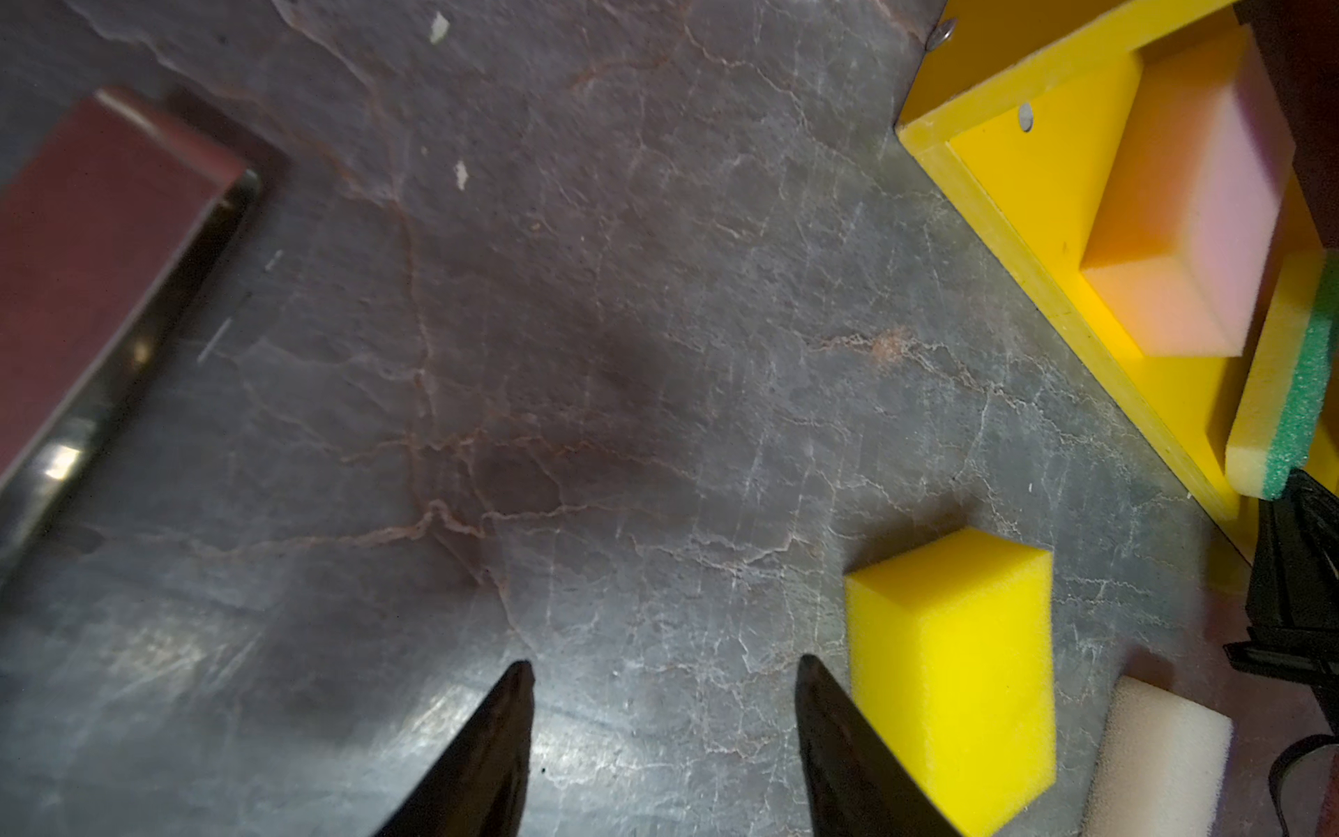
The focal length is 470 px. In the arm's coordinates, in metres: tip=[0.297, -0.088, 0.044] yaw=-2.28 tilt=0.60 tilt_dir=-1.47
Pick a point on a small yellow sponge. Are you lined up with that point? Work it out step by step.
Small yellow sponge: at (950, 605)
Spot straight below the gripper: (602, 611)
Offset right in the picture: about 0.101 m
Offset up in the picture: about -0.006 m
Picture right, in the arm's axes = (cos(yaw), sin(yaw)) = (cos(-2.28), sin(-2.28)) = (-0.651, -0.759)
Picture up, in the arm's axes = (-sin(yaw), cos(yaw)) = (0.759, -0.651)
Move = offset right * picture right + offset up * picture up = 0.101 * (-0.651, -0.759) + (-0.006) * (0.759, -0.651) = (-0.070, -0.073) m
Target = tip + move = (0.297, -0.088) + (-0.070, -0.073) = (0.227, -0.161) m
Length of the move = sqrt((-0.070)^2 + (-0.073)^2) = 0.101 m
Lined up (within 0.02 m)? 0.101 >= 0.02, so no
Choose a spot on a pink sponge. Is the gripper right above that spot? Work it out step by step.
Pink sponge: at (1183, 228)
Spot straight below the gripper: (602, 611)
Offset right in the picture: about 0.209 m
Offset up in the picture: about 0.112 m
Picture right, in the arm's axes = (cos(yaw), sin(yaw)) = (cos(-2.28), sin(-2.28)) = (-0.651, -0.759)
Picture up, in the arm's axes = (-sin(yaw), cos(yaw)) = (0.759, -0.651)
Move = offset right * picture right + offset up * picture up = 0.209 * (-0.651, -0.759) + 0.112 * (0.759, -0.651) = (-0.051, -0.232) m
Target = tip + move = (0.297, -0.088) + (-0.051, -0.232) = (0.246, -0.320) m
Length of the move = sqrt((-0.051)^2 + (-0.232)^2) = 0.238 m
Lined up (within 0.02 m)? 0.238 >= 0.02, so no
